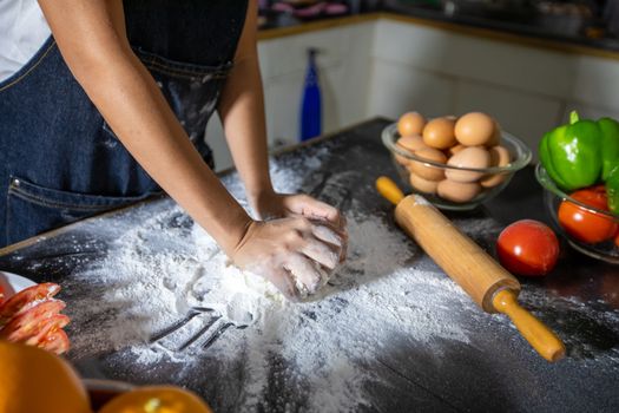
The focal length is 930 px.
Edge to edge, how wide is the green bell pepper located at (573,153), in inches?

Close to 2.9 inches.

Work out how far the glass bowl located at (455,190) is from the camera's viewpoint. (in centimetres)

It's 118.3 centimetres away.

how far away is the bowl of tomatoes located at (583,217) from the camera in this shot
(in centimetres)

That's 108.7 centimetres.

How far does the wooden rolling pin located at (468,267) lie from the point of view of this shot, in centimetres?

Somewhere near 100.6 centimetres.

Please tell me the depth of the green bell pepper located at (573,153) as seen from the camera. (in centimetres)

Somewhere near 111.0 centimetres.

